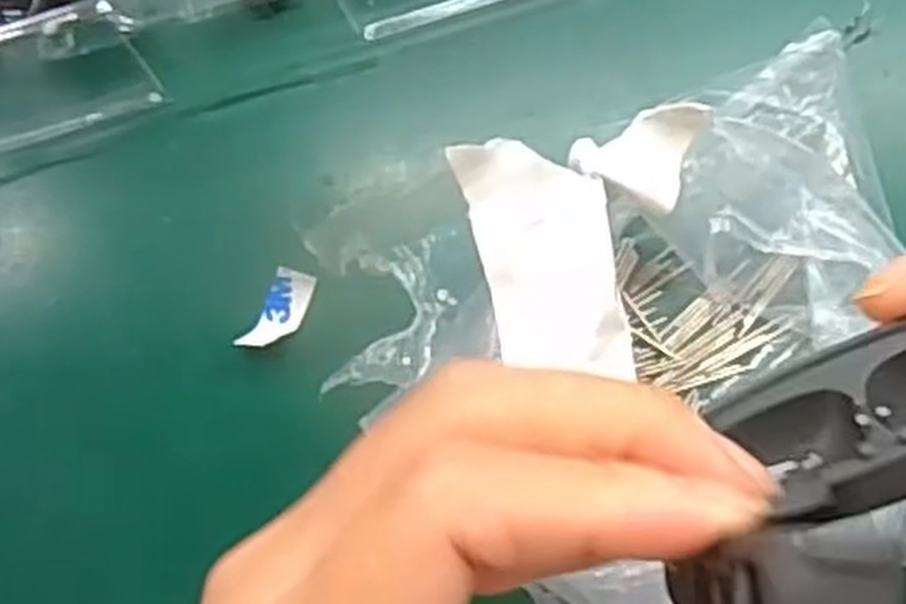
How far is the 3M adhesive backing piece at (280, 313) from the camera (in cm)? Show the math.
Edge pixels: (303, 272), (257, 349)
Real size ≈ 2.3 cm
Apparent size = √((303 - 257)² + (349 - 272)²) = 90 px
Focal length ≈ 1060 px
Depth = focal length × real size / apparent size = 1060 × 2.3 / 90 = 27.1 cm
